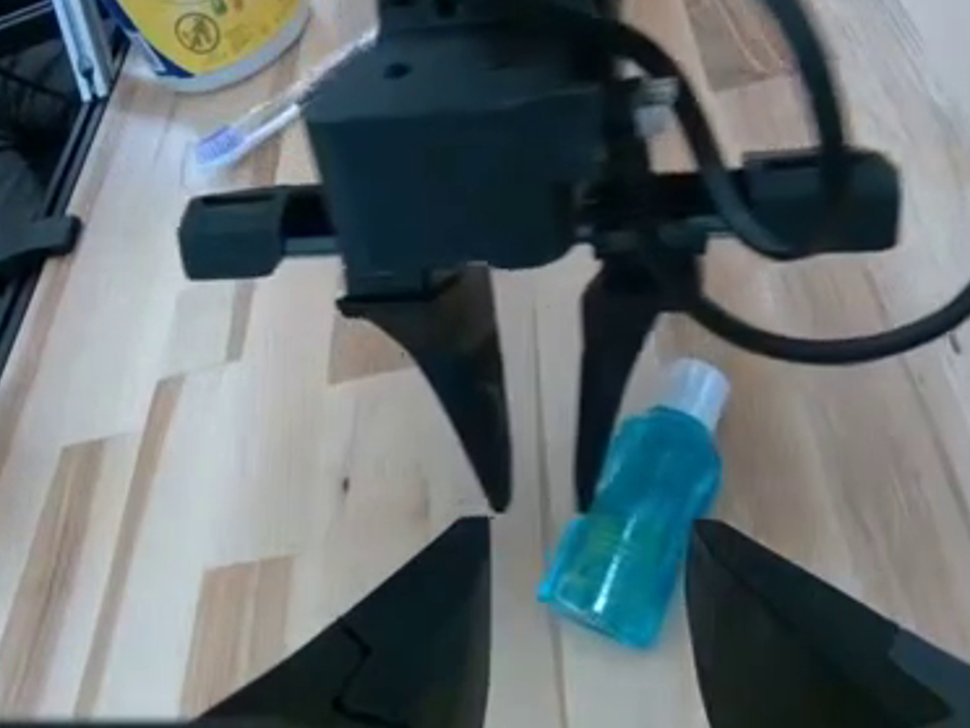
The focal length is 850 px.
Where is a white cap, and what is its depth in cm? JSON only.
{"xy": [697, 387], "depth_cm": 27.3}
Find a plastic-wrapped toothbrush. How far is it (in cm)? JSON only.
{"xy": [233, 142], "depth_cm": 45.5}
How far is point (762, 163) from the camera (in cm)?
19.1
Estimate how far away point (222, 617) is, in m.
0.30
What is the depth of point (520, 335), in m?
0.33
